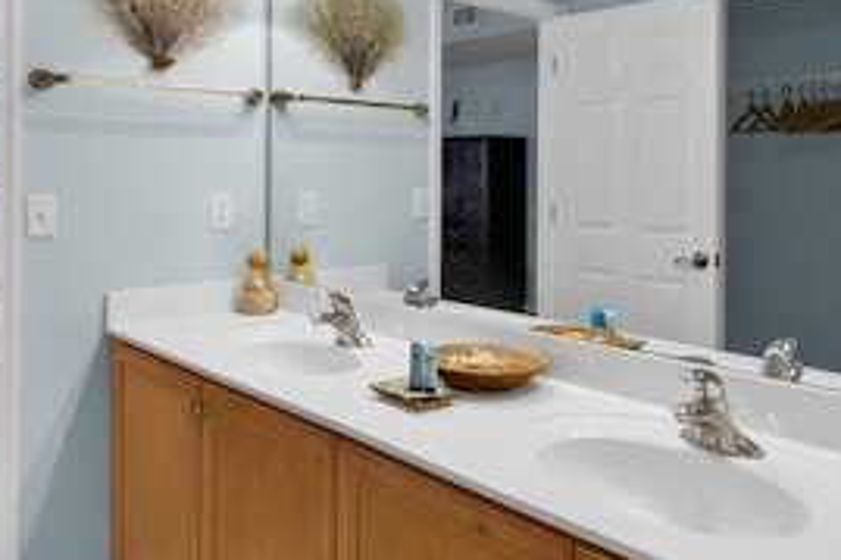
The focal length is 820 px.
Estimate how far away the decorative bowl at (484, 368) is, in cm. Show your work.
Edge pixels: (436, 367), (547, 367)
True span ≈ 22.9 cm
Span in the image = 547 − 436 = 111 px
Depth = focal length × true span / span in the image = 820 × 22.9 / 111 = 169.2 cm
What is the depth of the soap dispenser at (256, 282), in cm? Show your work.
Edge pixels: (256, 248), (256, 315)
True span ≈ 21.1 cm
Span in the image = 315 − 248 = 67 px
Depth = focal length × true span / span in the image = 820 × 21.1 / 67 = 258.2 cm
